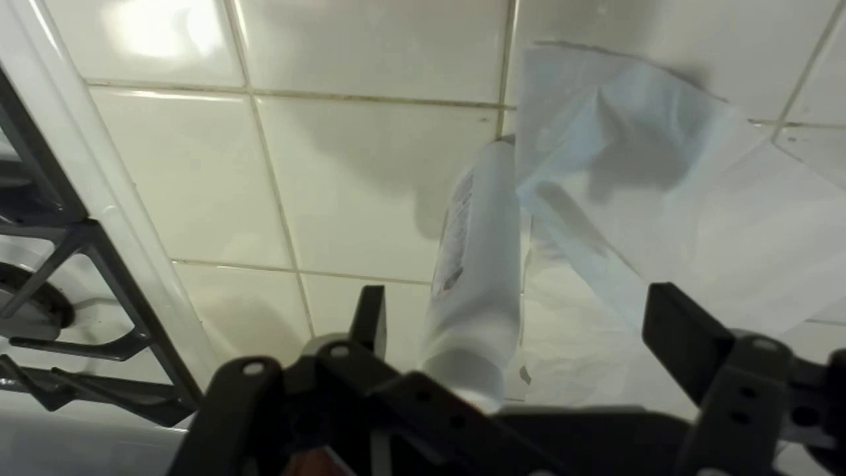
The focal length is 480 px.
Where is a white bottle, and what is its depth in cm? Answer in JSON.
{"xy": [471, 336], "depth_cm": 14.0}
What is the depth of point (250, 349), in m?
0.36
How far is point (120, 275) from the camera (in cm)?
33.1
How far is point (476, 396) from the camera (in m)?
0.13
